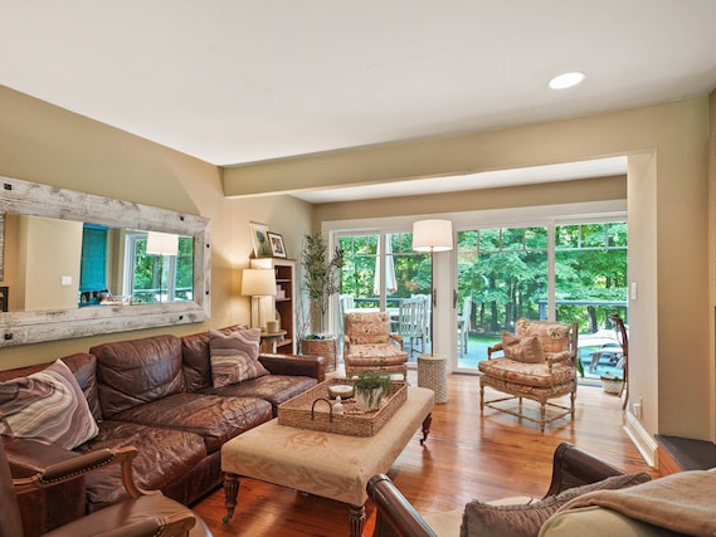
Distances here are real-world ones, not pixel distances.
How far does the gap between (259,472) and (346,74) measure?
6.99ft

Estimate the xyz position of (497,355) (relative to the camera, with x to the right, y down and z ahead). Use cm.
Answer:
(189, 118, 518)

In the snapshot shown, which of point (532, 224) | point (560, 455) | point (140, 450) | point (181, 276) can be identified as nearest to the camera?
point (560, 455)

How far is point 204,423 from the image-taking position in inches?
90.4

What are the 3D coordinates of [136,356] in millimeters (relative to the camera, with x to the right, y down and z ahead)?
(-1555, 617, 2656)

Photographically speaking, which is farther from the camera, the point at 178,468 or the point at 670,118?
the point at 670,118

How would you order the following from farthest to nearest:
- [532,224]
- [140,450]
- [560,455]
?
[532,224], [140,450], [560,455]

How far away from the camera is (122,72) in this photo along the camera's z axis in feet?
6.90

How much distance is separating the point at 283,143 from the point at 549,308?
12.2ft

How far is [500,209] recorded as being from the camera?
4.91 m

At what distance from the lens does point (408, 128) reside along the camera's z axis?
9.63ft

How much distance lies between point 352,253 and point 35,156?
13.1 feet

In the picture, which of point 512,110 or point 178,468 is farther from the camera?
point 512,110

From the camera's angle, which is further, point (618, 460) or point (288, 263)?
point (288, 263)

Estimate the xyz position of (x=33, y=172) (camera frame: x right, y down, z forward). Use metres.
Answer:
(-2.09, -0.62, 2.43)

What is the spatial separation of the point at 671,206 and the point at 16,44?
3.80 metres

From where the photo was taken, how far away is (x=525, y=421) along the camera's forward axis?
3398 millimetres

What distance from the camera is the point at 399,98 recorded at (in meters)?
2.44

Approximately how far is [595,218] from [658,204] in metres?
2.23

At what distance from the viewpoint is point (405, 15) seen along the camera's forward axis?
5.41 ft

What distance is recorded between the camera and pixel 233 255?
418cm

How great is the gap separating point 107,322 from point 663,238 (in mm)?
3914

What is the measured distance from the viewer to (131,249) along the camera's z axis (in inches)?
120
